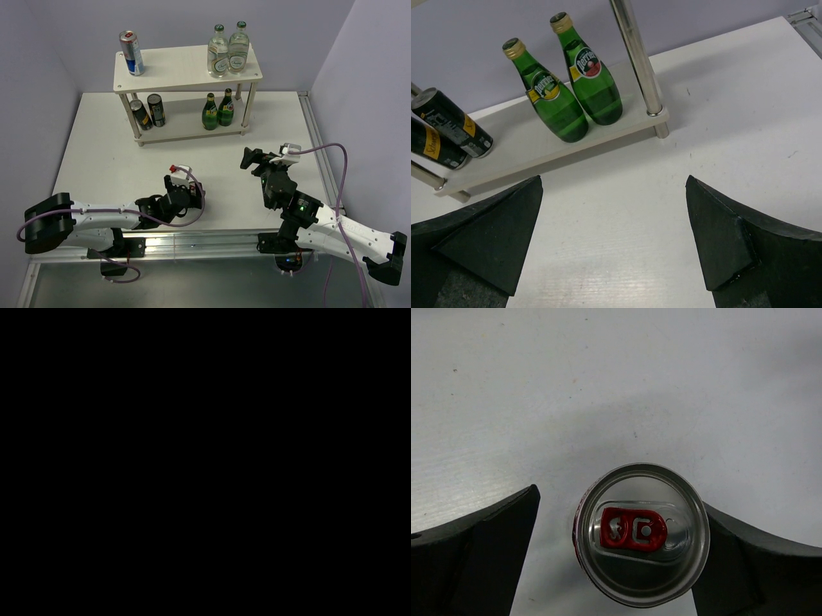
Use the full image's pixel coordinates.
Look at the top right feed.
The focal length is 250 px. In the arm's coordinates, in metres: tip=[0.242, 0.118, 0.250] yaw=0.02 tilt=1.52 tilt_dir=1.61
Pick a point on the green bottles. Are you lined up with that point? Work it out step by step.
Green bottles: at (556, 103)
Spot straight below the gripper: (682, 269)
Gap right in the picture ≈ -0.138 m
Gap up in the picture ≈ 0.215 m
Picture right, in the arm's axes = (cos(yaw), sin(yaw)) = (cos(0.02), sin(0.02)) = (1.000, 0.020)
Picture up, in the arm's axes = (-sin(yaw), cos(yaw)) = (-0.020, 1.000)
Move = gap right * picture right + gap up * picture up = -0.138 * (1.000, 0.020) + 0.215 * (-0.020, 1.000) = (-0.142, 0.212) m
Target = tip + move = (0.242, 0.118) + (-0.142, 0.212) = (0.100, 0.330) m
Length of the move = sqrt((-0.142)^2 + 0.212^2) = 0.255 m
Lined up (within 0.02 m)? 0.255 >= 0.02, so no
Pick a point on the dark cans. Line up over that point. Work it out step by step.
Dark cans: at (453, 125)
Spot straight below the gripper: (682, 269)
Gap right in the picture ≈ -0.352 m
Gap up in the picture ≈ 0.232 m
Picture right, in the arm's axes = (cos(yaw), sin(yaw)) = (cos(0.02), sin(0.02)) = (1.000, 0.020)
Picture up, in the arm's axes = (-sin(yaw), cos(yaw)) = (-0.020, 1.000)
Move = gap right * picture right + gap up * picture up = -0.352 * (1.000, 0.020) + 0.232 * (-0.020, 1.000) = (-0.357, 0.225) m
Target = tip + move = (0.242, 0.118) + (-0.357, 0.225) = (-0.115, 0.343) m
Length of the move = sqrt((-0.357)^2 + 0.225^2) = 0.422 m
Lined up already (within 0.02 m)? 0.422 >= 0.02, so no
